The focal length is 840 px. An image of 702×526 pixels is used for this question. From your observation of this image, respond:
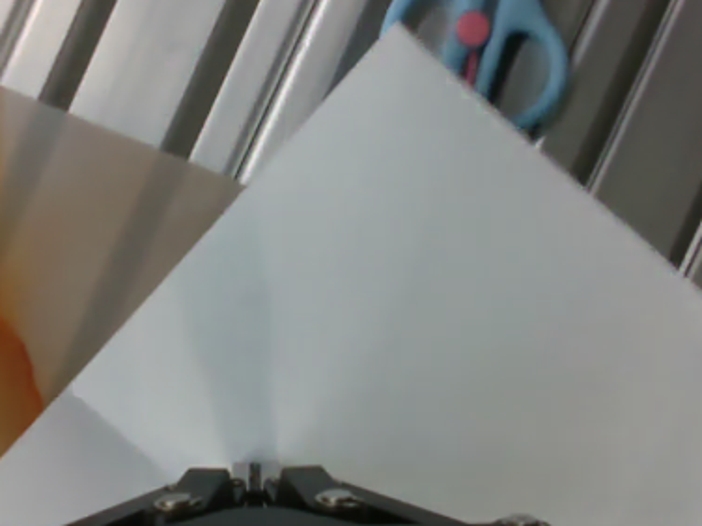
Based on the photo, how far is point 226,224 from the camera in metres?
0.249

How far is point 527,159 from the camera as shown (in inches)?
10.13

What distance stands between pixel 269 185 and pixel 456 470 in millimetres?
103

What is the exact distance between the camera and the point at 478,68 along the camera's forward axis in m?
0.264

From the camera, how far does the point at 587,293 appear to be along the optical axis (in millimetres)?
260

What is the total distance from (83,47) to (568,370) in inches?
6.99

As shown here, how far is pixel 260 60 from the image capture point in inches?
10.32

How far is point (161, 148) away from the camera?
0.259m

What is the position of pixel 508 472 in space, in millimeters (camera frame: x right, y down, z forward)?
(47, 63, 260)

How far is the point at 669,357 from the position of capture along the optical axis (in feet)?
0.862

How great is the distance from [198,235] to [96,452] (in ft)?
0.244

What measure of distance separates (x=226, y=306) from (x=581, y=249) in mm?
107

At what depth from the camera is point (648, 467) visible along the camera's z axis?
10.36 inches

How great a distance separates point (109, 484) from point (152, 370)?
39 mm

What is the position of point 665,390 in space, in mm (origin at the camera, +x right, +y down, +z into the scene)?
(93, 38, 263)

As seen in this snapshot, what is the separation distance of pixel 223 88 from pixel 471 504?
148mm

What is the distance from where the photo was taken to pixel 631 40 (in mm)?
274

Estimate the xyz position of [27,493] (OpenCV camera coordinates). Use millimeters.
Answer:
(-100, 72, 256)
